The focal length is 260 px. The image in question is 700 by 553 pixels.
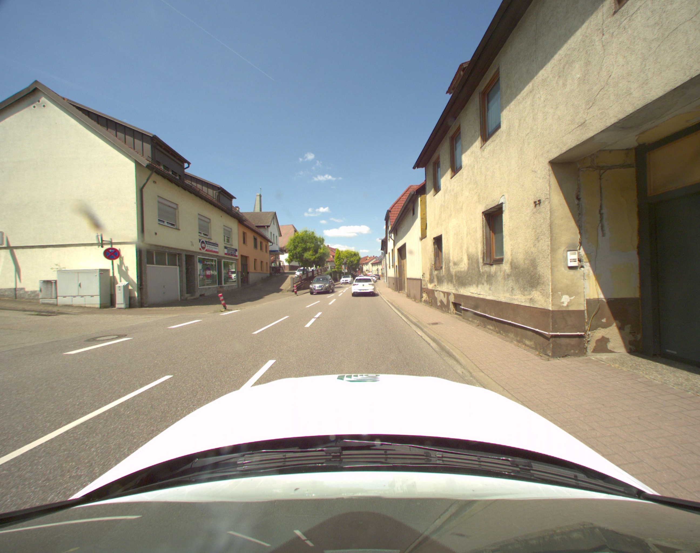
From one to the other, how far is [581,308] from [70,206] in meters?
19.5

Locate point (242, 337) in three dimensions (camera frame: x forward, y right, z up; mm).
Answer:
(6716, -2884, -1585)

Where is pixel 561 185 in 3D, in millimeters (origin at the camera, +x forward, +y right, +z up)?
(4115, 3241, 1392)

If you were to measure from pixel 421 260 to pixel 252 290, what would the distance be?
60.5 ft

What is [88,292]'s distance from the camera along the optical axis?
12.0 metres

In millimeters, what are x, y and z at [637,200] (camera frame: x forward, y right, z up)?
(4015, 4329, 1131)

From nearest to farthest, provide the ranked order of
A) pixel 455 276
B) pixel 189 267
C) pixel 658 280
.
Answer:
pixel 658 280 < pixel 455 276 < pixel 189 267

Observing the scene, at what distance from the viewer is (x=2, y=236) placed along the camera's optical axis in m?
12.6

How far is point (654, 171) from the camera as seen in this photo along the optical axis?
380 cm

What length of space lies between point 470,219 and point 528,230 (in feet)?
7.84

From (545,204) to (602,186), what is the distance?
936mm

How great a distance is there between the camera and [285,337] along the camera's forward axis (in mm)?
6659

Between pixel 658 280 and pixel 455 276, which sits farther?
pixel 455 276

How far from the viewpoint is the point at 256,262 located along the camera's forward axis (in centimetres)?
3199

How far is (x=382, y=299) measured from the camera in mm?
16577

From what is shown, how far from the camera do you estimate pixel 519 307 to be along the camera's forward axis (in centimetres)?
487

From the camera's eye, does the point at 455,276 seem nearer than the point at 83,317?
Yes

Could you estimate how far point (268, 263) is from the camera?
128 ft

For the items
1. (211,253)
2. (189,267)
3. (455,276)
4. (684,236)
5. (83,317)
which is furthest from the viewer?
(211,253)

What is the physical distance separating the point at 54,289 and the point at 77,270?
114 centimetres

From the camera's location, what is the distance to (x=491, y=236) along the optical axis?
6165 millimetres

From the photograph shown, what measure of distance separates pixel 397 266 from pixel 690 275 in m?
17.2

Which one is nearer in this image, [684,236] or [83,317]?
[684,236]
